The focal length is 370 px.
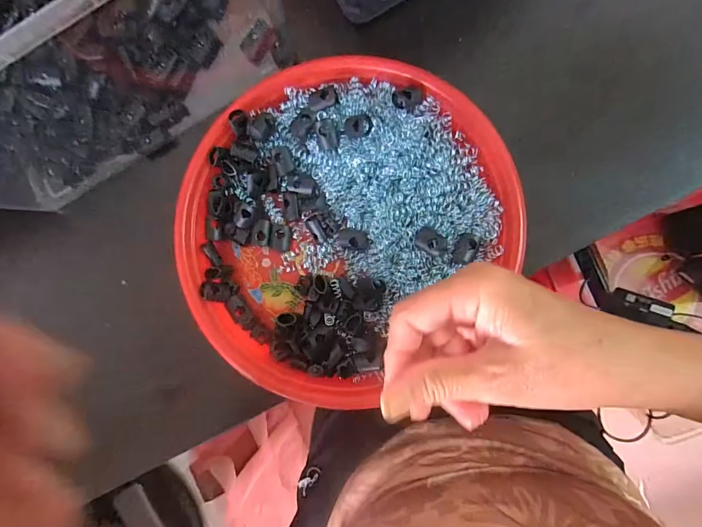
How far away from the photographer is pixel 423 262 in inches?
9.95

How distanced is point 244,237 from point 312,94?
11.6 cm

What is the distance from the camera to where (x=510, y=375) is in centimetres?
16.4

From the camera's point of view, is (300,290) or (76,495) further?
(300,290)

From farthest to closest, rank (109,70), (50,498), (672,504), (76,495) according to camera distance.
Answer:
(672,504), (109,70), (76,495), (50,498)

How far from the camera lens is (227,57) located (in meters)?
0.301

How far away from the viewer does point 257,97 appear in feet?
0.897

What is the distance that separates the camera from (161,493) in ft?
1.848

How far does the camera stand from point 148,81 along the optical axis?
0.291m

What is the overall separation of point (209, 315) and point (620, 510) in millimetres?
334

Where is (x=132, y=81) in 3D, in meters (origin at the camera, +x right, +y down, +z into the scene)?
(-0.173, -0.144, 0.290)

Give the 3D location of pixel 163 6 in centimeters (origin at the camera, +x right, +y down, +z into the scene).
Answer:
(-14.9, -20.4, 29.2)

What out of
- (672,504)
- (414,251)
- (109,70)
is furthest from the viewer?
(672,504)

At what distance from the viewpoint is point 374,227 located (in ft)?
0.848

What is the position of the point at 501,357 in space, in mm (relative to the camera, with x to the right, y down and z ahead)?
(68, 42, 166)

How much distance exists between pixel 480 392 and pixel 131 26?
0.359 meters

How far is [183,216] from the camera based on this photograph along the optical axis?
0.893 feet

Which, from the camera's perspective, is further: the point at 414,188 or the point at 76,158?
the point at 76,158

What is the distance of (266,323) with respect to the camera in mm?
279

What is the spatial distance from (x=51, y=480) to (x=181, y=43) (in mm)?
305

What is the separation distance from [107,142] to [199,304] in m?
0.160

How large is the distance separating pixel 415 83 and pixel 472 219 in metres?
0.103

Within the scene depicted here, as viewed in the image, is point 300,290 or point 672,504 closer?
point 300,290
